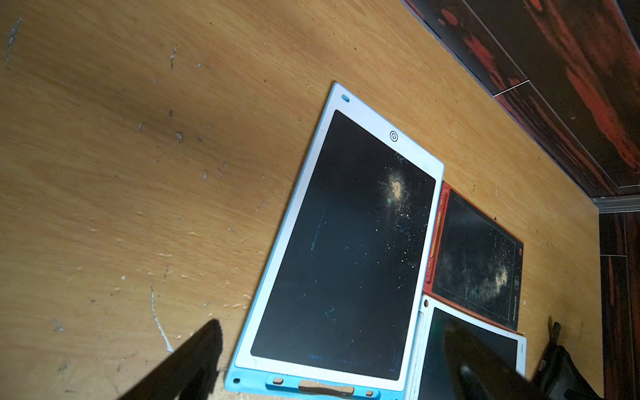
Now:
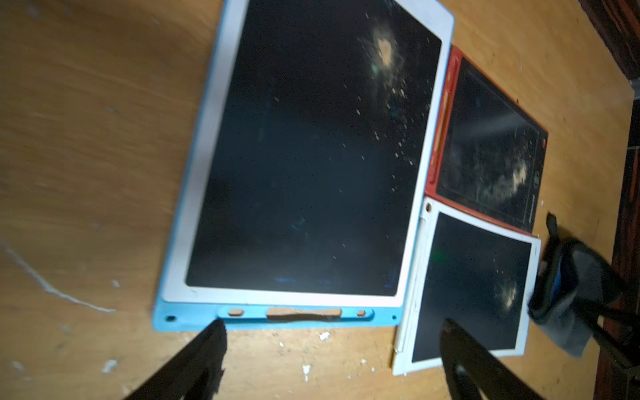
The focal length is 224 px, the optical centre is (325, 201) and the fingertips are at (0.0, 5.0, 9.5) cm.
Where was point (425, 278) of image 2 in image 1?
[423, 366]
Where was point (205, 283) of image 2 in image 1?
[262, 353]
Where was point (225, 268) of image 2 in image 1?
[277, 342]
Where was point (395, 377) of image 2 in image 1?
out of view
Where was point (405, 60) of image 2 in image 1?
[409, 194]
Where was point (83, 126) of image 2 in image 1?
[213, 239]
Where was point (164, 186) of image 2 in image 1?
[249, 279]
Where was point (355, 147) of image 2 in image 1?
[373, 254]
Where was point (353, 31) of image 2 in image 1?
[376, 177]
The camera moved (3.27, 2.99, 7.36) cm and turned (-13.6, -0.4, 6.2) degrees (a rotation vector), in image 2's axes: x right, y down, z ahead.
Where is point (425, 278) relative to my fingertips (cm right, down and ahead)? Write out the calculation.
Same point in image 1: (423, 366)
Lens distortion: small
Without the rotation = (423, 366) rotated by (13.6, 0.4, -6.2) degrees = (425, 286)
Disparity in y = 286 - 278 = 8 px, too small to triangulate
Depth by eye ~ 22.4 cm
Right of the camera ~ 10.0 cm
Down from the camera ~ 7.2 cm
Offset = (right, down, depth) - fingertips = (10.0, 7.2, 22.4) - (0.0, 5.0, 9.5) = (10.0, 2.2, 12.9) cm
Between the fingers? no
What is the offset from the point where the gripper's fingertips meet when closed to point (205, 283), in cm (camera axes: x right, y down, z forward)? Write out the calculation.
Same point in image 1: (262, 353)
Lens distortion: small
Without the rotation = (262, 353) rotated by (13.6, 0.4, -6.2) degrees = (283, 290)
Disparity in x = 283 - 205 = 78 px
Pixels from centre = 283 - 325 = -42 px
Depth = (focal length * move right - pixels from centre * move ahead) / disparity = (224 * 3.27 - (-42) * 7.36) / 78 = (732.48 - (-309.12)) / 78 = 1041.6 / 78 = 13.4 cm
Right of the camera ~ -7.3 cm
Down from the camera ~ 4.5 cm
Offset = (right, down, depth) - fingertips = (-7.3, 4.5, 13.4) - (0.0, 5.0, 9.5) = (-7.3, -0.5, 3.9) cm
Between the fingers? no
